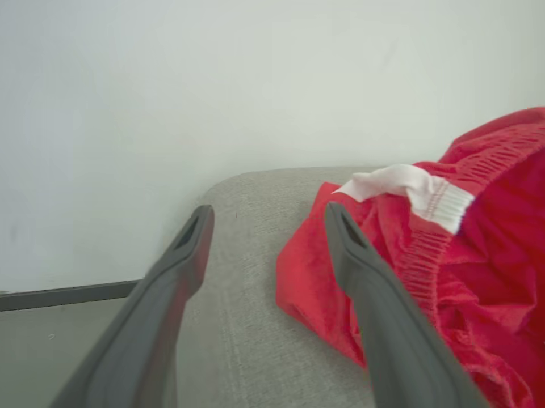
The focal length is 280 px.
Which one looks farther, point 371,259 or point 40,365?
point 40,365

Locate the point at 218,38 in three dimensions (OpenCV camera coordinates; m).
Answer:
(-0.059, -0.182, 0.301)

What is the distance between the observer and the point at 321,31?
325 millimetres

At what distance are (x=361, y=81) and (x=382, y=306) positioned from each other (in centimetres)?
37.6

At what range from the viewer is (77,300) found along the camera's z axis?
51.8cm

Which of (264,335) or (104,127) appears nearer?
(264,335)

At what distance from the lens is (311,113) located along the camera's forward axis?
1.297 ft

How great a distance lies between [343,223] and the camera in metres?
0.097

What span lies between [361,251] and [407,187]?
0.075 meters

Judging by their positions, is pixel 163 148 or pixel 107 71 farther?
pixel 163 148

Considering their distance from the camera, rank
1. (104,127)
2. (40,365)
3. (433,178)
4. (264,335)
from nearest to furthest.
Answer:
(433,178) < (264,335) < (104,127) < (40,365)

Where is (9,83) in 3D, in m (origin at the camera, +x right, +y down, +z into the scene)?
(-0.280, -0.129, 0.271)

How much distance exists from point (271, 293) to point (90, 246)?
1.253 ft

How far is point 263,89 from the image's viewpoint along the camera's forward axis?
0.353 metres

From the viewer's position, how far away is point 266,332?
0.195 m

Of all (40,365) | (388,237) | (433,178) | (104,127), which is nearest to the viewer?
(433,178)

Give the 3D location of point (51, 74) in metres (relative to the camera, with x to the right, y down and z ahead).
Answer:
(-0.236, -0.139, 0.278)

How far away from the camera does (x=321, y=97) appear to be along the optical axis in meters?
0.382

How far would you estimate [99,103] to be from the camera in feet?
1.018

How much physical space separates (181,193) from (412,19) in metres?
0.384

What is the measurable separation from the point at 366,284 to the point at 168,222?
432 mm

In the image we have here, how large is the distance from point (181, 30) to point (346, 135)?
0.269 metres

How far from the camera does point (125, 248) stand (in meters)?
0.474
